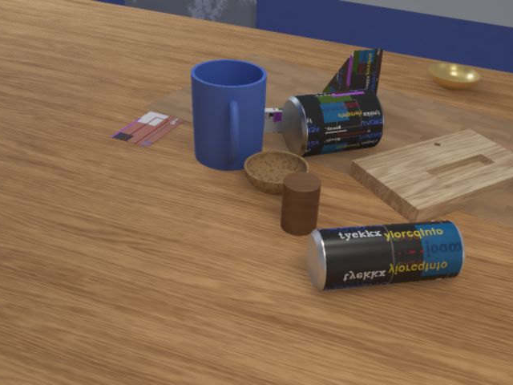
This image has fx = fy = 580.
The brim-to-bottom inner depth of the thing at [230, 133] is 10.1 centimeters.
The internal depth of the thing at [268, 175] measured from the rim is 1.7 centimeters.
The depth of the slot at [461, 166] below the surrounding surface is 1.0 centimeters.
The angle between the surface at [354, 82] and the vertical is 1°.
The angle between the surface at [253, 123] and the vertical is 1°.
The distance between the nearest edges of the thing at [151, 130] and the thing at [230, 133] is 5.2 centimeters.
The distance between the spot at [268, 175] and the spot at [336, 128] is 9.7 centimeters.
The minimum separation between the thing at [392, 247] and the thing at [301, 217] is 4.3 centimeters.
